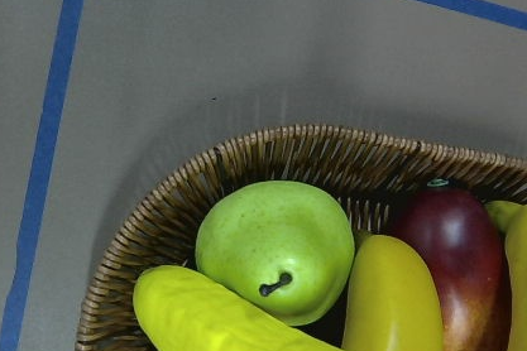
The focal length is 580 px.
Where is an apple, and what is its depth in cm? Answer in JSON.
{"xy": [276, 237], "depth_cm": 24.9}
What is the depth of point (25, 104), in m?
0.298
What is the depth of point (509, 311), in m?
0.277
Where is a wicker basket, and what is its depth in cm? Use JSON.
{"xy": [365, 168], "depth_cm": 30.4}
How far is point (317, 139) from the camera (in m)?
0.287
